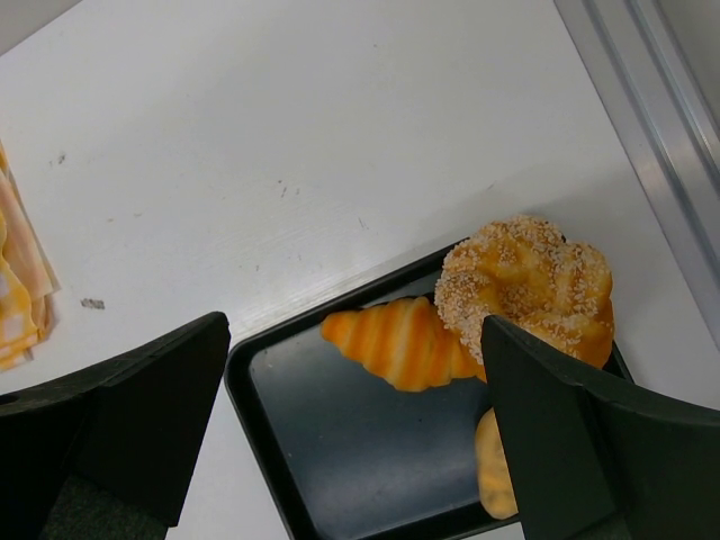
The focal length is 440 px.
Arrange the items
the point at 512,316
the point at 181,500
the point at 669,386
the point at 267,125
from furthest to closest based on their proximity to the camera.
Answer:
the point at 267,125 > the point at 669,386 > the point at 512,316 > the point at 181,500

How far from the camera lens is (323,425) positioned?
432mm

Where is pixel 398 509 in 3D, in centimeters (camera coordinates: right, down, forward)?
(2.7, 23.1, 41.8)

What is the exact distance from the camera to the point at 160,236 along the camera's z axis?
46.7 cm

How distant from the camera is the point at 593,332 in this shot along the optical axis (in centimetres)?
26.7

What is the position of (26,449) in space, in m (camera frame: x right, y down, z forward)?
(-0.051, 0.027, 0.065)

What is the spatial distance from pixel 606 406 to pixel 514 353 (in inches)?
1.65

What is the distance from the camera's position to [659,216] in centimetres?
36.5

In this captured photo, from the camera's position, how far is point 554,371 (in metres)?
0.092

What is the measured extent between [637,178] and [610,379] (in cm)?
34.2

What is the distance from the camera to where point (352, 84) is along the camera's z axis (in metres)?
0.418

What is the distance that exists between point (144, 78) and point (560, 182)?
0.434 metres

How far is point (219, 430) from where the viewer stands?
45.8cm

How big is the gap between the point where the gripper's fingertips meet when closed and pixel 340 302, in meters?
0.261

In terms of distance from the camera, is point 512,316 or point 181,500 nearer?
point 181,500

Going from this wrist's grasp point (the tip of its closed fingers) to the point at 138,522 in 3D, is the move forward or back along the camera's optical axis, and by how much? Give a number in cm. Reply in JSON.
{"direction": "back", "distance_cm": 5.4}

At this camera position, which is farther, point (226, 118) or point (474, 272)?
point (226, 118)

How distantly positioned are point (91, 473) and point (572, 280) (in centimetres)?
27.2

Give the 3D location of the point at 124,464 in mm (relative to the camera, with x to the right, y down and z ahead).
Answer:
(-51, 41, 90)

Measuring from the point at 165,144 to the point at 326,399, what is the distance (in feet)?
1.027

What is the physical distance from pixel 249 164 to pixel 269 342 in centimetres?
17.9

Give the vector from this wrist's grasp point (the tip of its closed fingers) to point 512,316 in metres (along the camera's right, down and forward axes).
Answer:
(0.107, 0.016, 0.165)

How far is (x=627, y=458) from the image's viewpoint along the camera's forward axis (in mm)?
63

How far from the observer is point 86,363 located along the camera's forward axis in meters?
0.491

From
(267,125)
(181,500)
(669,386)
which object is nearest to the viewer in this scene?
(181,500)

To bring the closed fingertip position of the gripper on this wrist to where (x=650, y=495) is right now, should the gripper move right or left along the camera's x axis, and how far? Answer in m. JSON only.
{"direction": "right", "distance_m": 0.045}

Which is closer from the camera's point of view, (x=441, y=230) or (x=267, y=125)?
(x=441, y=230)
